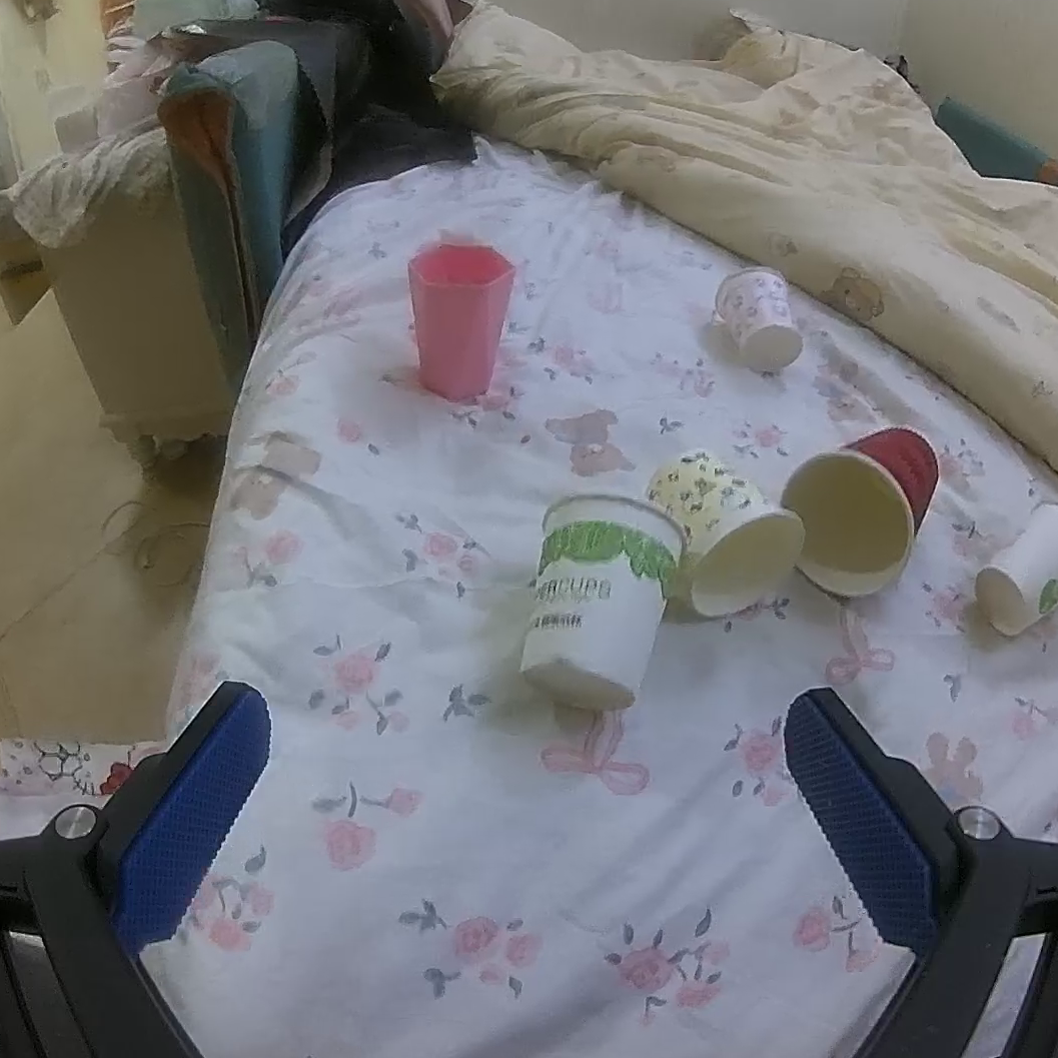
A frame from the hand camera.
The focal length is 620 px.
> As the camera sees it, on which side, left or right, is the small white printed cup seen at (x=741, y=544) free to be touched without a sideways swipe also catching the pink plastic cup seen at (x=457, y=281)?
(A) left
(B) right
B
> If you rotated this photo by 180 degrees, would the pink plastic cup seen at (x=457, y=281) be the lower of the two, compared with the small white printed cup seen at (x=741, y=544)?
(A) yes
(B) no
A
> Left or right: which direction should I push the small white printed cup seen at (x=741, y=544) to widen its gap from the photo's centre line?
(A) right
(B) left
A
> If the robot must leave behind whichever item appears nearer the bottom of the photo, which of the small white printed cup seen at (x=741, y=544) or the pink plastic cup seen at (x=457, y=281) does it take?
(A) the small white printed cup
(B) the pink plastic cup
B
